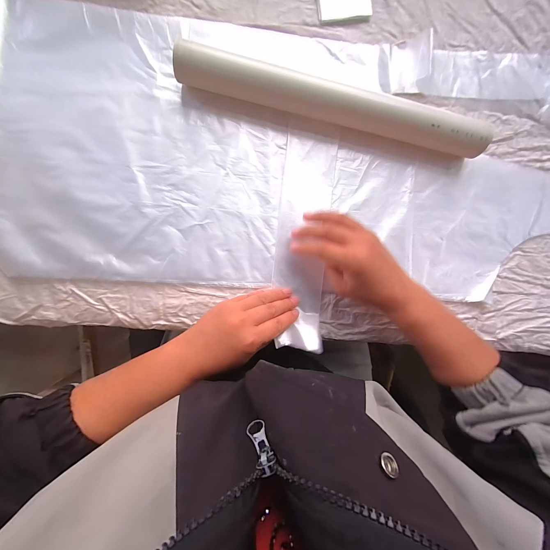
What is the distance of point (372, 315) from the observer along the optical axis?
32.7 centimetres

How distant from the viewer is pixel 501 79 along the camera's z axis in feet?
1.078

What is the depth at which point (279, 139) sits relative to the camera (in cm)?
31.0

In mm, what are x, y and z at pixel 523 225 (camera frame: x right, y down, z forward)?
(321, -64, 332)

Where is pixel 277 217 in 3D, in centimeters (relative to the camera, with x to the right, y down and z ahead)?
(0.3, -7.0, 31.3)

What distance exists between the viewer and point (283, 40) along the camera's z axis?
1.002ft

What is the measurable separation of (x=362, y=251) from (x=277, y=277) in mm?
106

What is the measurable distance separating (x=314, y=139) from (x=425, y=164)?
0.144m

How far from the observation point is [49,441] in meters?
0.210

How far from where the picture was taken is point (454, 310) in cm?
33.4

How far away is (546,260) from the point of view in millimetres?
340

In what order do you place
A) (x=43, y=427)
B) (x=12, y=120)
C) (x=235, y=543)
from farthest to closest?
(x=12, y=120) > (x=43, y=427) > (x=235, y=543)

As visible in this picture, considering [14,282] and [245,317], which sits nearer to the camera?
[245,317]

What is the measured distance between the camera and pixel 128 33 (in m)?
0.291

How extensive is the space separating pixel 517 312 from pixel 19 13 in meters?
0.685

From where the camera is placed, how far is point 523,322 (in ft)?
1.113

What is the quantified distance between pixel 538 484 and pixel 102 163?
0.492m

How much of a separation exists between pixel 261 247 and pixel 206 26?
266 millimetres

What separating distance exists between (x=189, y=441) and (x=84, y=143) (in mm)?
328

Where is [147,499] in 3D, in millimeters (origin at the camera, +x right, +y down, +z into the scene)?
(-75, 133, 151)

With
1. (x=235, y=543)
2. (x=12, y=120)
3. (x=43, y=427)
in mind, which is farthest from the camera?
(x=12, y=120)

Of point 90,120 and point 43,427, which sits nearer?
point 43,427
